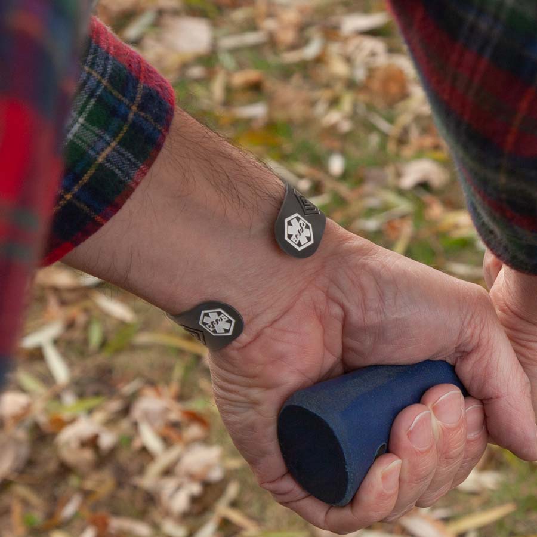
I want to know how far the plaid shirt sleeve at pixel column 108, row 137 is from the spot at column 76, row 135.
1.3 cm

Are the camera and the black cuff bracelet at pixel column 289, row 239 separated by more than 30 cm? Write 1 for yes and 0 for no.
1

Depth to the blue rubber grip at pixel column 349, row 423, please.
49.2 cm

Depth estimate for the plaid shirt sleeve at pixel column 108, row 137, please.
47.5 cm

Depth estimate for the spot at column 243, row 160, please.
51.9 cm

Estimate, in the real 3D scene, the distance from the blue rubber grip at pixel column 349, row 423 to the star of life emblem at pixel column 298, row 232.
8.7 cm

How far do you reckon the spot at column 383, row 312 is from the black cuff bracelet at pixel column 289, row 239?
5.8 cm

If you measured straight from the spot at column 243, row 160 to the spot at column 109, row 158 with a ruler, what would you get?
6.9 cm

